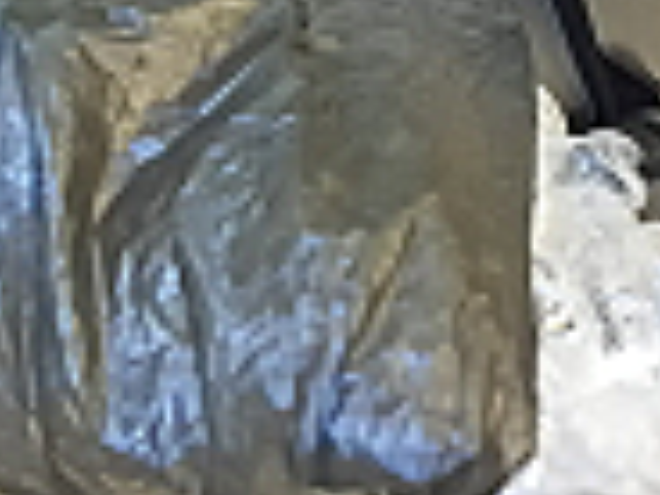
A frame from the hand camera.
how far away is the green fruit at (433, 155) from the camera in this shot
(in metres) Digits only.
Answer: not in this picture
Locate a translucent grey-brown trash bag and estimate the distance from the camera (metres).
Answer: (225, 218), 0.131 meters
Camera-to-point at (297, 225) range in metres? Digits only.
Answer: 0.130
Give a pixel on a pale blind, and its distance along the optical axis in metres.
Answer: not visible
